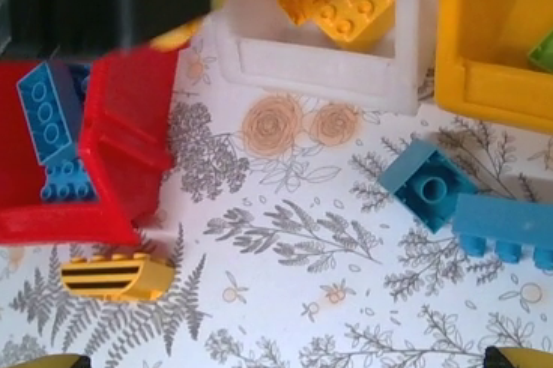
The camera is 30 centimetres above the work surface.
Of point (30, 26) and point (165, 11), point (30, 26) is higher.
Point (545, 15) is 0 centimetres above the work surface.
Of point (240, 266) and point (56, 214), point (56, 214) is higher.
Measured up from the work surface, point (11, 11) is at 22 centimetres.
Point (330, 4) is 2 centimetres above the work surface.
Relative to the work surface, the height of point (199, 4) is 16 centimetres.
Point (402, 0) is 7 centimetres above the work surface.
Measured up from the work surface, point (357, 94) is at 3 centimetres.
